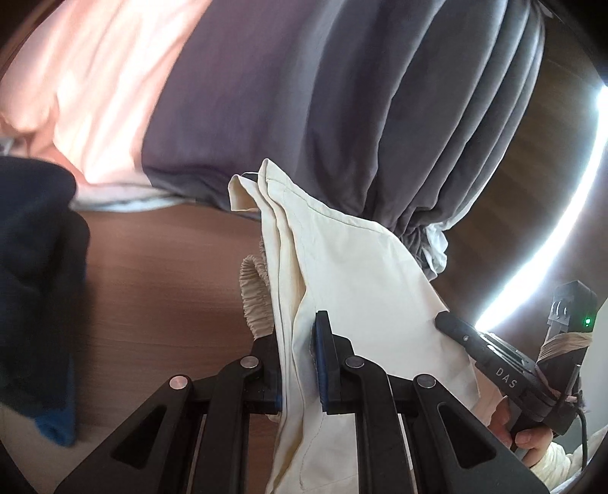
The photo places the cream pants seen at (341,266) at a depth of 160 mm.
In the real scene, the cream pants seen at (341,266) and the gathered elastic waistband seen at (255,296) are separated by 72 mm, point to point.
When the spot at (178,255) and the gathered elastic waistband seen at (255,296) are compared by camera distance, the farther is the spot at (178,255).
